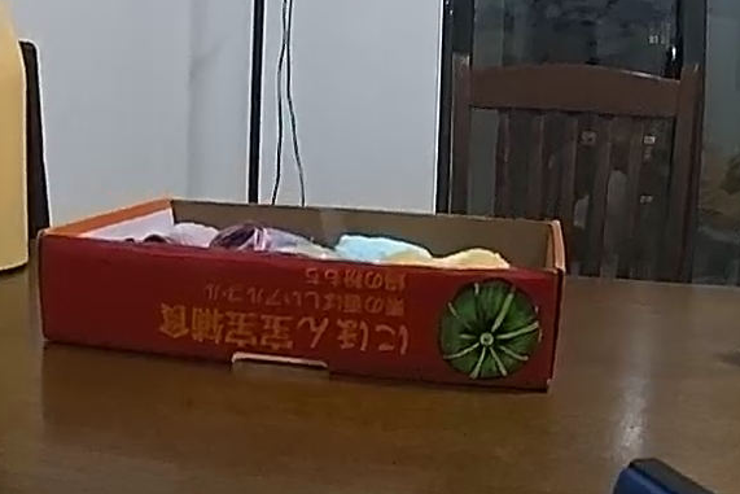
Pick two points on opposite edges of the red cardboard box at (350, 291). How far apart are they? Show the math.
Real size ≈ 32.0 cm
Endpoints: (39, 271), (559, 306)
Size in pixels = sqrt((559 - 39)^2 + (306 - 271)^2) = 521 px
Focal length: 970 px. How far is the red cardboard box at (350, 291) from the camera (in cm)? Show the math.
Depth = focal length * real size / size in pixels = 970 * 32.0 / 521 = 59.6 cm
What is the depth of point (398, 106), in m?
2.204
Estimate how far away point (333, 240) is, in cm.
77.5
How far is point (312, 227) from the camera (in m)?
0.781
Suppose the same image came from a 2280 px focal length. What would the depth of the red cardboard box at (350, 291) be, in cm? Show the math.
Depth = focal length * real size / size in pixels = 2280 * 32.0 / 521 = 140.0 cm
